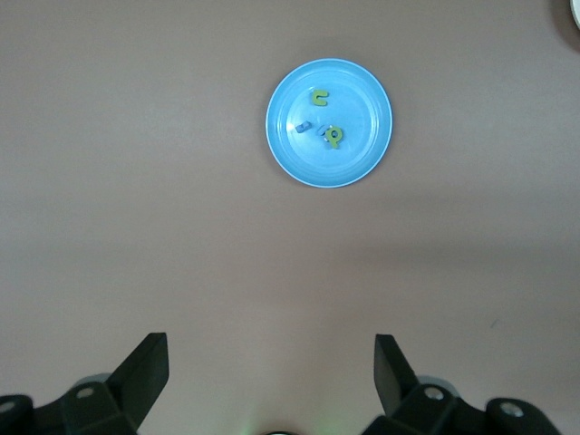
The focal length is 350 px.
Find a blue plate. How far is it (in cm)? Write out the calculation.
Position in the image: (329, 115)
Endpoints: (328, 59), (328, 187)
Size in the image = 187 - 59 = 128 px
True size ≈ 19.8 cm
Depth = focal length · true size / size in the image = 350 · 19.8 / 128 = 54.1 cm
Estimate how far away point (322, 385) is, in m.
0.668
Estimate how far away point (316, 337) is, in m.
0.650
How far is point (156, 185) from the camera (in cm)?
61.7
